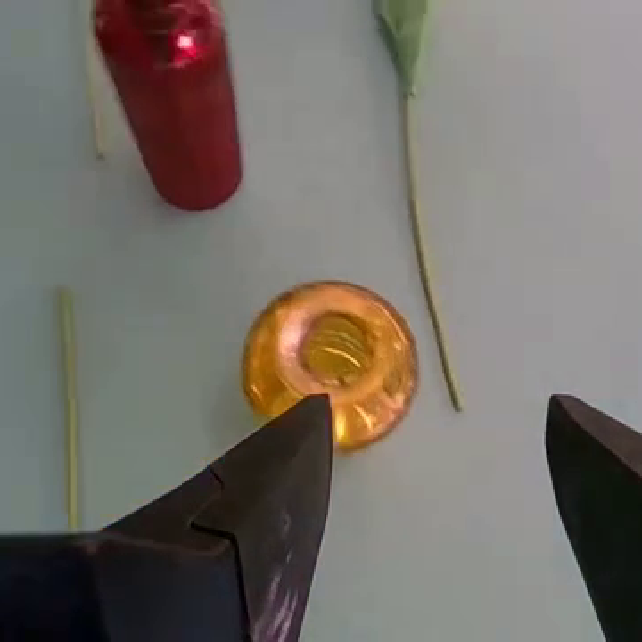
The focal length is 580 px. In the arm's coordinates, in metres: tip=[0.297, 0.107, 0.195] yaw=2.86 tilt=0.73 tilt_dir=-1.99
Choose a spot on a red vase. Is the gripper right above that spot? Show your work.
Red vase: at (161, 36)
Where the gripper would land: (363, 495)
Offset right in the picture: about -0.092 m
Offset up in the picture: about 0.162 m
Picture right, in the arm's axes = (cos(yaw), sin(yaw)) = (cos(2.86), sin(2.86)) = (-0.961, 0.278)
Picture up, in the arm's axes = (-sin(yaw), cos(yaw)) = (-0.278, -0.961)
Move = offset right * picture right + offset up * picture up = -0.092 * (-0.961, 0.278) + 0.162 * (-0.278, -0.961) = (0.043, -0.181) m
New position = tip + move = (0.297, 0.107) + (0.043, -0.181) = (0.340, -0.074) m
Distance to move = sqrt(0.043^2 + (-0.181)^2) = 0.186 m
Lined up (within 0.02 m)? 0.186 >= 0.02, so no
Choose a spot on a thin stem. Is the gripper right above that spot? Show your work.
Thin stem: at (407, 98)
Where the gripper would land: (363, 495)
Offset right in the picture: about 0.024 m
Offset up in the picture: about 0.249 m
Picture right, in the arm's axes = (cos(yaw), sin(yaw)) = (cos(2.86), sin(2.86)) = (-0.961, 0.278)
Picture up, in the arm's axes = (-sin(yaw), cos(yaw)) = (-0.278, -0.961)
Move = offset right * picture right + offset up * picture up = 0.024 * (-0.961, 0.278) + 0.249 * (-0.278, -0.961) = (-0.092, -0.233) m
New position = tip + move = (0.297, 0.107) + (-0.092, -0.233) = (0.205, -0.126) m
Distance to move = sqrt((-0.092)^2 + (-0.233)^2) = 0.251 m
Lined up (within 0.02 m)? 0.251 >= 0.02, so no
